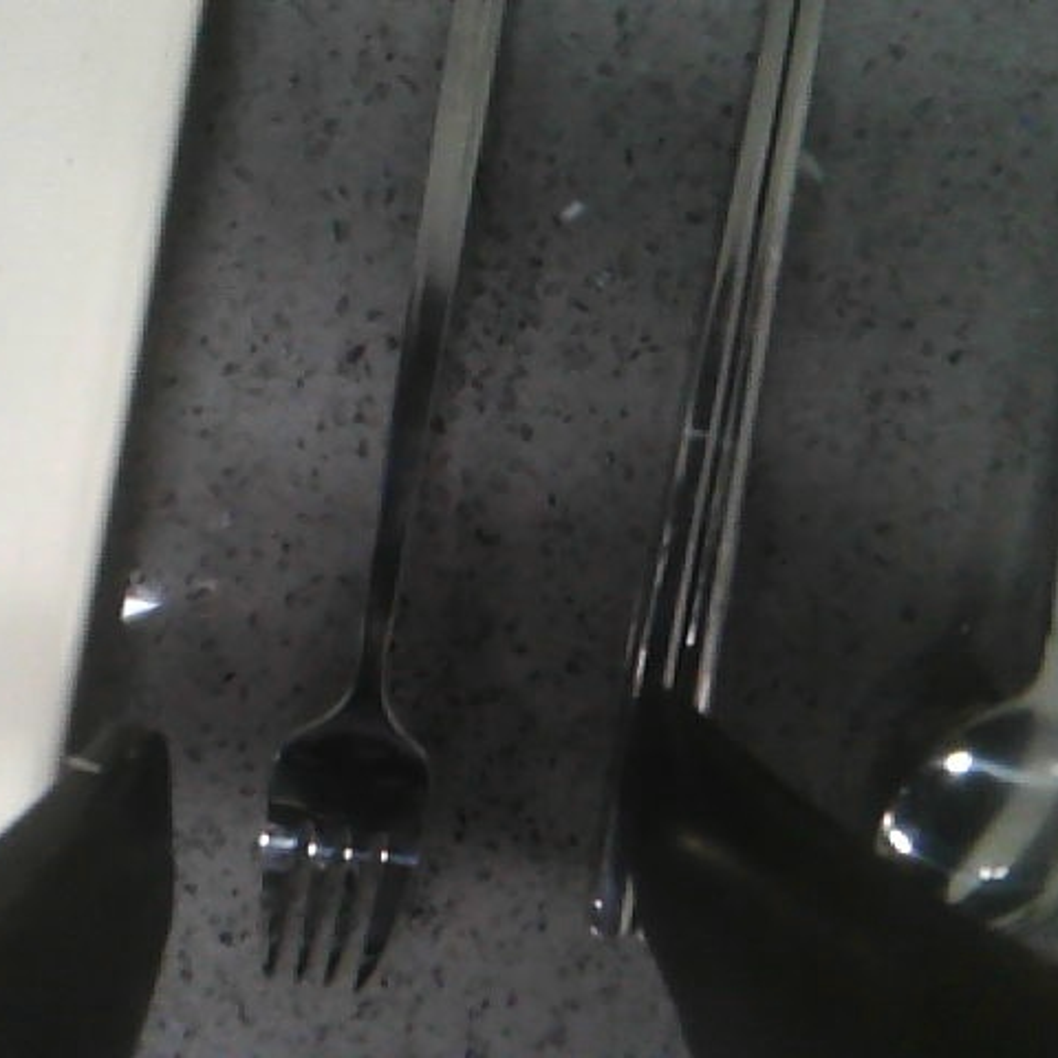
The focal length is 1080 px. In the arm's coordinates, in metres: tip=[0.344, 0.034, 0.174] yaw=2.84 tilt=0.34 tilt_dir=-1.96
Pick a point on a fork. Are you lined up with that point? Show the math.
Fork: pixel (347, 794)
Spot straight below the gripper: (400, 697)
Offset right in the image ≈ -0.009 m
Offset up in the image ≈ -0.014 m
Image right, in the arm's axes = (cos(yaw), sin(yaw)) = (cos(2.84), sin(2.84)) = (-0.955, 0.297)
Image up, in the arm's axes = (-sin(yaw), cos(yaw)) = (-0.297, -0.955)
Move = offset right · image right + offset up · image up = -0.009 · (-0.955, 0.297) + (-0.014) · (-0.297, -0.955) = (0.013, 0.011) m
Target = tip + move = (0.344, 0.034) + (0.013, 0.011) = (0.357, 0.045) m
Distance to move = √(0.013² + 0.011²) = 0.017 m
Lined up (within 0.02 m)? 0.017 < 0.02, so yes
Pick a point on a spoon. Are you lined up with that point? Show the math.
Spoon: pixel (995, 821)
Spot straight below the gripper: (400, 697)
Offset right in the image ≈ 0.097 m
Offset up in the image ≈ -0.022 m
Image right, in the arm's axes = (cos(yaw), sin(yaw)) = (cos(2.84), sin(2.84)) = (-0.955, 0.297)
Image up, in the arm's axes = (-sin(yaw), cos(yaw)) = (-0.297, -0.955)
Move = offset right · image right + offset up · image up = 0.097 · (-0.955, 0.297) + (-0.022) · (-0.297, -0.955) = (-0.086, 0.050) m
Target = tip + move = (0.344, 0.034) + (-0.086, 0.050) = (0.258, 0.084) m
Distance to move = √((-0.086)² + 0.050²) = 0.099 m
Lined up (within 0.02 m)? 0.099 ≥ 0.02, so no
